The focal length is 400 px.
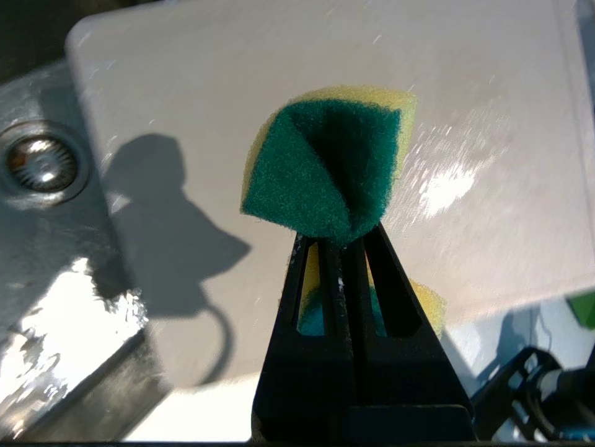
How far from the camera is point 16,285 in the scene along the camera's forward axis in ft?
1.721

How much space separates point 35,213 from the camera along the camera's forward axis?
552 millimetres

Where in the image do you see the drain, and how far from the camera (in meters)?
[38, 162], 0.567 meters

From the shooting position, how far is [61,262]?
1.817 feet

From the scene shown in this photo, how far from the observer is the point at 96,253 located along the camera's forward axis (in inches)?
22.68

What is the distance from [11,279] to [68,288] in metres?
0.067

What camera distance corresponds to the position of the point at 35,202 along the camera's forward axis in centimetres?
55.6

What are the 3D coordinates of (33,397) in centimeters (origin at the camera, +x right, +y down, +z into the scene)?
(-33.3, 21.9, 50.6)

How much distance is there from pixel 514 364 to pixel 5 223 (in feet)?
2.486

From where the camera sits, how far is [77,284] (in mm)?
556

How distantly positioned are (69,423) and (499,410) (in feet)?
1.893

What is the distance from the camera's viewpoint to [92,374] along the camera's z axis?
539 millimetres

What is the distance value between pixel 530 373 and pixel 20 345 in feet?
2.356

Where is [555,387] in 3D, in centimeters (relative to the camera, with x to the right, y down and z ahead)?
(36.2, 23.0, 55.4)

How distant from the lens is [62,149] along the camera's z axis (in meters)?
0.585
